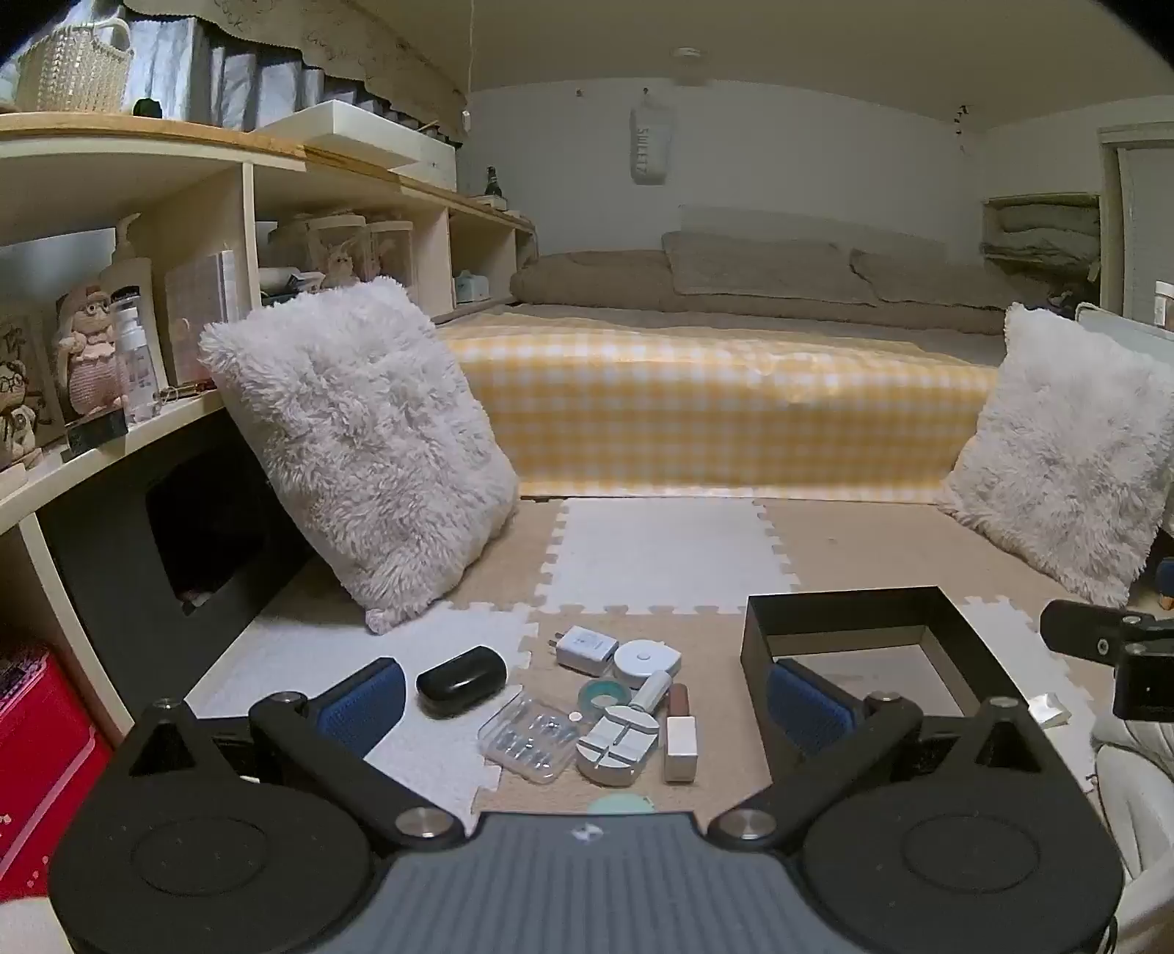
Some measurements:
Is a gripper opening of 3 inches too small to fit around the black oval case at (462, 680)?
No

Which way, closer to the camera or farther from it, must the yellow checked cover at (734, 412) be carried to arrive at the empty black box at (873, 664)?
Closer

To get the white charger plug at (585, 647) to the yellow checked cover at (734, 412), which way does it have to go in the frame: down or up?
Up

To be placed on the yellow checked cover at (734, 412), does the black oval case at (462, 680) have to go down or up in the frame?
Up

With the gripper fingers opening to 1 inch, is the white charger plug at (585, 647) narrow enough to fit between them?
No

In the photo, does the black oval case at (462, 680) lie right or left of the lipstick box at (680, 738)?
Left

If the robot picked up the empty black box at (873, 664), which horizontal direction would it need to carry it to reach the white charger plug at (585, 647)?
Left

